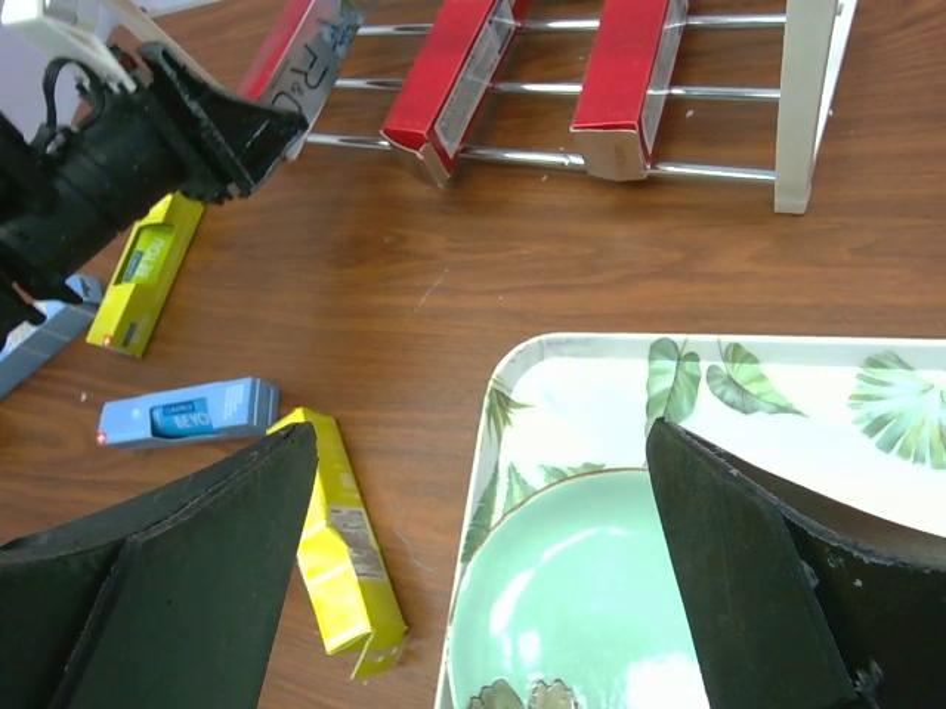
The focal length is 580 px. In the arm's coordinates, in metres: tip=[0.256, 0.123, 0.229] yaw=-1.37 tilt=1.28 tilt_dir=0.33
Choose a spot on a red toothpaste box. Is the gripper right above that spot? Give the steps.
Red toothpaste box: at (631, 58)
Going straight down, the gripper lands at: (620, 517)
Offset right in the picture ≈ 0.040 m
Offset up in the picture ≈ 0.252 m
Picture right, in the arm's axes = (cos(yaw), sin(yaw)) = (cos(-1.37), sin(-1.37)) = (0.199, -0.980)
Picture up, in the arm's axes = (-sin(yaw), cos(yaw)) = (0.980, 0.199)
Move = offset right * picture right + offset up * picture up = 0.040 * (0.199, -0.980) + 0.252 * (0.980, 0.199) = (0.255, 0.011) m
Goal = tip + move = (0.256, 0.123) + (0.255, 0.011) = (0.511, 0.134) m
Distance to move = sqrt(0.255^2 + 0.011^2) = 0.255 m
Lined up (within 0.02 m)? 0.255 >= 0.02, so no
